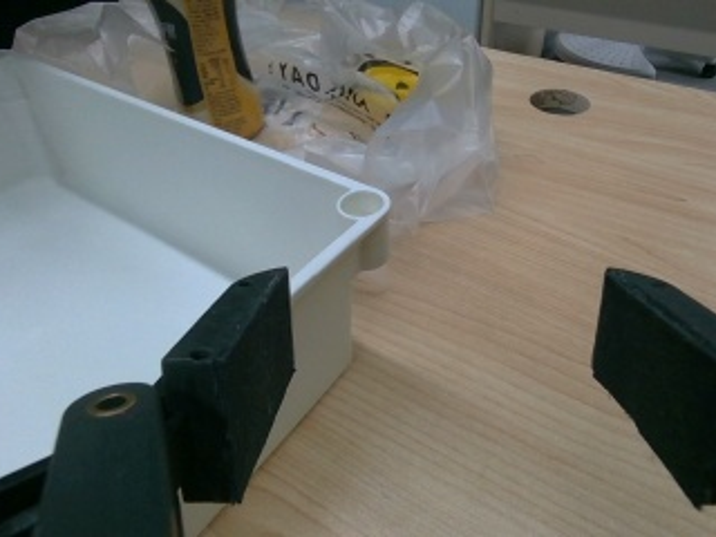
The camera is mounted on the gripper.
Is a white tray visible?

Yes.

